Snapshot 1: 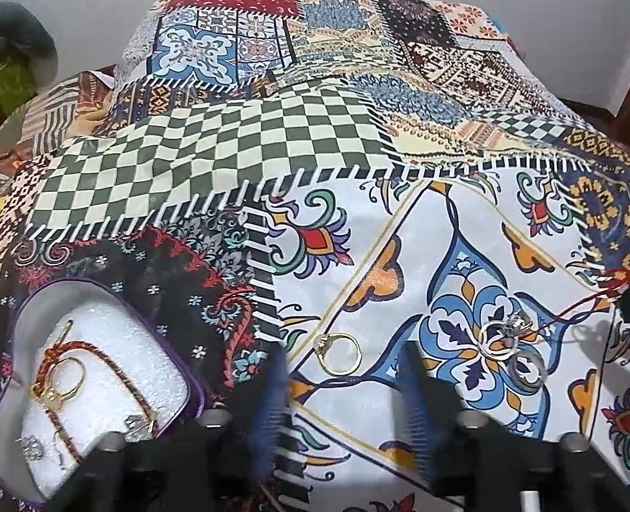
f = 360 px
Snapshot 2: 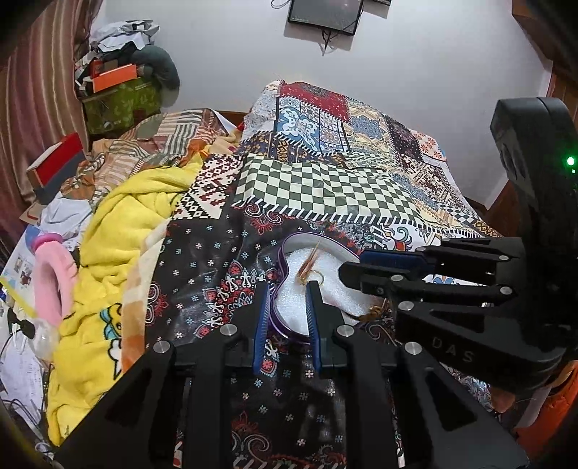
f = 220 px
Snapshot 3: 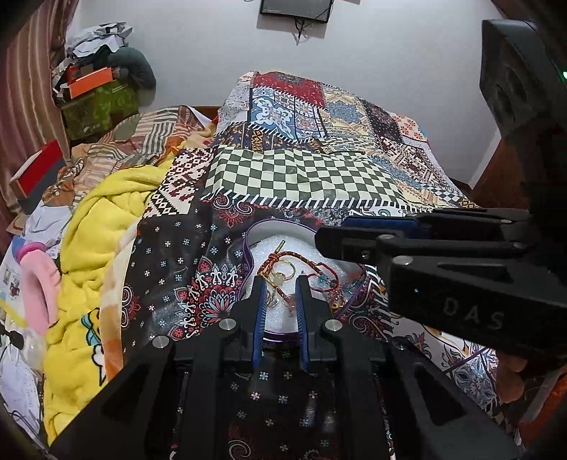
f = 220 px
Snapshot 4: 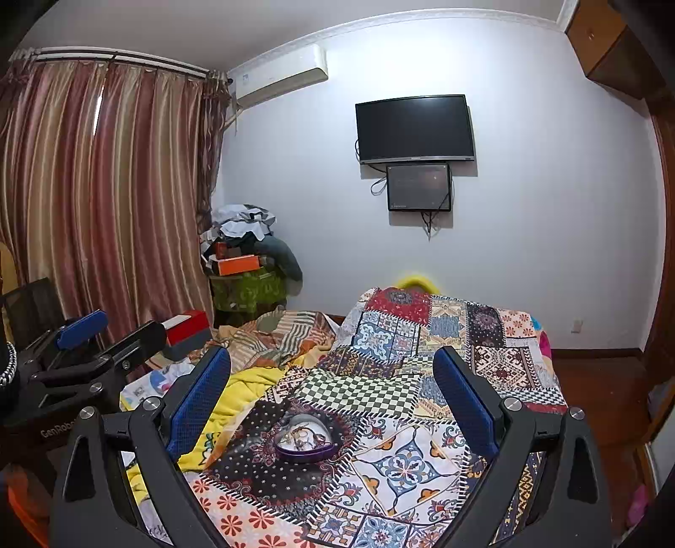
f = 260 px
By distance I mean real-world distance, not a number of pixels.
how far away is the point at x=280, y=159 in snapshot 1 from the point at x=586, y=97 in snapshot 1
226.2 cm.

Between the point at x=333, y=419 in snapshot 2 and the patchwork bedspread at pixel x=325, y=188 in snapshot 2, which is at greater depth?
The patchwork bedspread at pixel x=325, y=188 in snapshot 2.

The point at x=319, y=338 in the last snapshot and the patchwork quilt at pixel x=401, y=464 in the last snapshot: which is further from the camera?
The point at x=319, y=338 in the last snapshot.

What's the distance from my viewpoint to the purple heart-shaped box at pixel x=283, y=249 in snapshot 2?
18.1 cm.

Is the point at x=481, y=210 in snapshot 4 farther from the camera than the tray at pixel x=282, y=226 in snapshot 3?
Yep.

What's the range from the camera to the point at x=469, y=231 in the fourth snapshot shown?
141.7 cm.

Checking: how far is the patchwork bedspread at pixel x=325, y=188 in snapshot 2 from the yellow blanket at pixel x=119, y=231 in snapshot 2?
29.9 cm.

